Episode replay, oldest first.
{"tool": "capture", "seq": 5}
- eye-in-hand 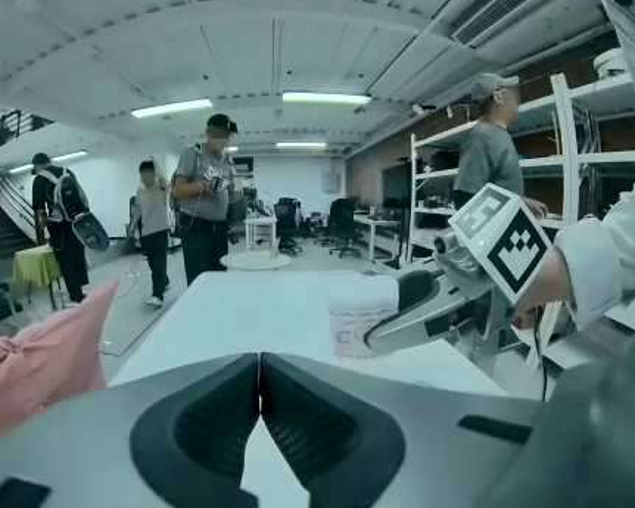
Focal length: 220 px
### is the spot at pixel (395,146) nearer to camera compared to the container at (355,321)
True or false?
False

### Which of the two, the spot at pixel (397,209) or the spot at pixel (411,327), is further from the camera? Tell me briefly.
Probably the spot at pixel (397,209).

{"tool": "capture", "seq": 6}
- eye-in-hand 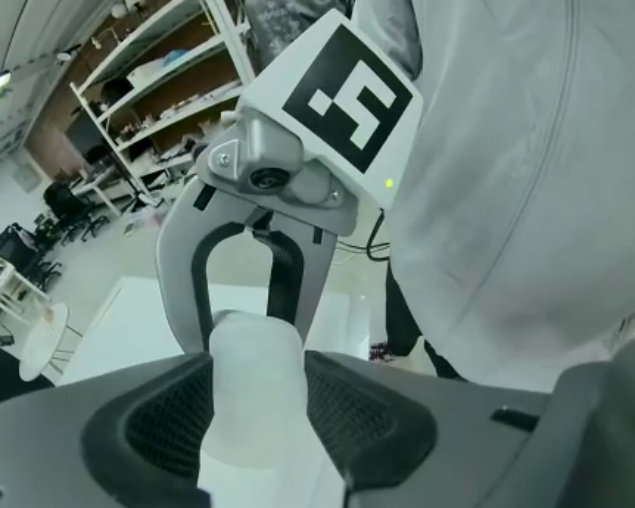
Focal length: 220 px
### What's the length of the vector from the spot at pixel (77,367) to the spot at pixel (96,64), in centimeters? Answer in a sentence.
The distance is about 396 cm.

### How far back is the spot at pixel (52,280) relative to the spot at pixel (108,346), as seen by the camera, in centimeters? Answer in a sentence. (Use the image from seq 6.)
The spot at pixel (52,280) sits 185 cm further back.

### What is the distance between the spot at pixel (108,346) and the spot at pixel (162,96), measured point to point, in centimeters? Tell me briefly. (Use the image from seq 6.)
Roughly 318 cm in a straight line.

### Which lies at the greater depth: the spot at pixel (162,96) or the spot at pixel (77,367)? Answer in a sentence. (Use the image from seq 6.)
That's the spot at pixel (162,96).

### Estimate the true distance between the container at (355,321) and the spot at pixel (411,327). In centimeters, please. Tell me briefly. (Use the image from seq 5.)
About 6 cm.

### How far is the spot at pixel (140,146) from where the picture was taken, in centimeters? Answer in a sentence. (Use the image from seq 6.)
That's 234 cm.

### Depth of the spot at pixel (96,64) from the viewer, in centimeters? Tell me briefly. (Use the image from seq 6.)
About 152 cm.

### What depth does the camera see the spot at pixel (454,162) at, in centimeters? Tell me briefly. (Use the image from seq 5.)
Looks like 279 cm.

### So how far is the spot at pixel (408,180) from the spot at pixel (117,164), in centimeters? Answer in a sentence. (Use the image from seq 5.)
They're about 617 cm apart.

